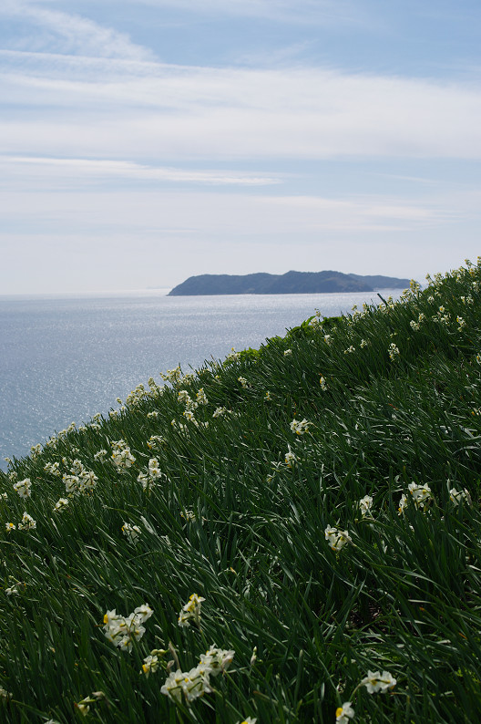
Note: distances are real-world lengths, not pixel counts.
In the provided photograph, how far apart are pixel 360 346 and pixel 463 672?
16.7 feet

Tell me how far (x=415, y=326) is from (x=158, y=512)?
4.47 m

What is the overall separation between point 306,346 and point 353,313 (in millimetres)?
1903

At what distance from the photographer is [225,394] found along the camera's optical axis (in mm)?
7438

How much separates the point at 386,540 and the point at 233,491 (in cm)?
130

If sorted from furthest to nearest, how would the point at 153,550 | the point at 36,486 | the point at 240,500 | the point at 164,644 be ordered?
the point at 36,486
the point at 240,500
the point at 153,550
the point at 164,644

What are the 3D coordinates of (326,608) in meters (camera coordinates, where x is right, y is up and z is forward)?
(0.43, -1.24, 2.61)

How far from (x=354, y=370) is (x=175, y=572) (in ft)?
13.3

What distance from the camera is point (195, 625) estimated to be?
2.55 m

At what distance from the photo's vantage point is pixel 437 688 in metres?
1.87

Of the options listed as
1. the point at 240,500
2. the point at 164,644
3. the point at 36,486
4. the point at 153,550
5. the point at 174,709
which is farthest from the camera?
the point at 36,486

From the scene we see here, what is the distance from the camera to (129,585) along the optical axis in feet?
9.14

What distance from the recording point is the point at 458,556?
2.57 metres

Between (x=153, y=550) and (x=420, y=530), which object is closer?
(x=420, y=530)

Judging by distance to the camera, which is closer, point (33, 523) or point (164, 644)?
point (164, 644)

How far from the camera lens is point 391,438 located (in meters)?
4.15

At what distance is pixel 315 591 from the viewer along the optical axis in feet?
8.99

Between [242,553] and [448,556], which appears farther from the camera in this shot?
[242,553]

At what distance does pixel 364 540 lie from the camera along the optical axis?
296 centimetres

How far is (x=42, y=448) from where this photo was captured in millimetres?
9031

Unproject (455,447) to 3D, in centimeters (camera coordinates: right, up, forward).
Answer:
(156, -62, 377)

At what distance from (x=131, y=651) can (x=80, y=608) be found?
0.49m

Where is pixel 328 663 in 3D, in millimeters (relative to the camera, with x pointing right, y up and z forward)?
(374, -1282, 2215)
